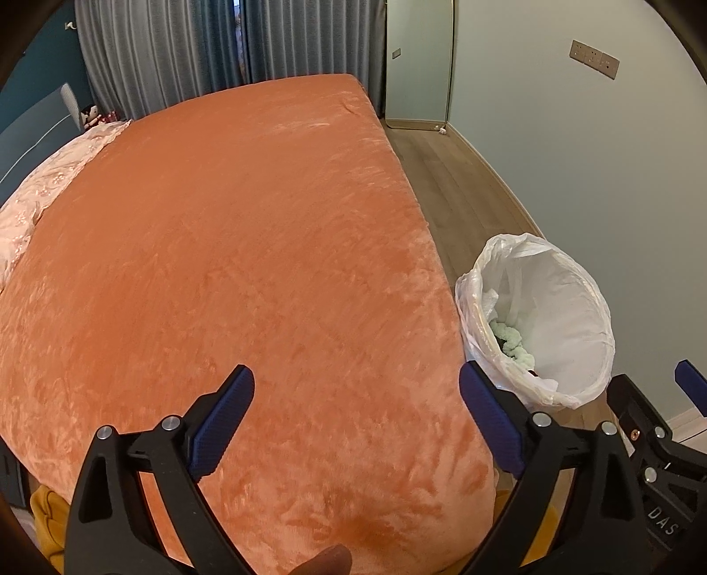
How far do you reckon the spot at pixel column 321, row 81 is from the orange bedspread near column 221, row 248 (meters)? Reply in plain English.
Answer:
The 3D distance between the spot at pixel column 321, row 81 and the orange bedspread near column 221, row 248 comes to 1.07 metres.
From the spot at pixel column 363, row 171, how far is the spot at pixel column 360, row 150 (meters)? Reply in plain English.
Answer:
The segment joining the spot at pixel column 363, row 171 and the spot at pixel column 360, row 150 has a length of 0.09 metres.
How far into the scene is the spot at pixel column 391, row 188, counting from the camera (meters)? Reply in plain English.
Answer:
The distance between the lens and the spot at pixel column 391, row 188 is 0.45 metres.
How far are the spot at pixel column 572, row 367 and the spot at pixel column 422, row 415 from each other (meters)? Reply in plain English.
Answer:
The estimated distance from the spot at pixel column 422, row 415 to the spot at pixel column 572, row 367 is 0.28 metres.
Relative to the camera, is the orange bedspread near column 221, row 248 farther off than the spot at pixel column 360, row 150? Write 1 for yes and 0 for no.
Answer:
0
The spot at pixel column 363, row 171 or the spot at pixel column 422, row 415, which one's closer? Reply in plain English.
Answer:
Of the two, the spot at pixel column 422, row 415 and the spot at pixel column 363, row 171, the one nearest the camera is the spot at pixel column 422, row 415.
Compute the depth of the spot at pixel column 321, row 81 in camera coordinates. Measure in meters. Reply in plain English.
Answer:
Along the camera's viewing axis, the spot at pixel column 321, row 81 is 0.97 metres out.
What's the straight distance from the spot at pixel column 177, row 175 over to the spot at pixel column 391, row 188 (meters)? Reply in plain English.
Answer:
The segment joining the spot at pixel column 177, row 175 and the spot at pixel column 391, row 188 has a length of 0.50 metres.
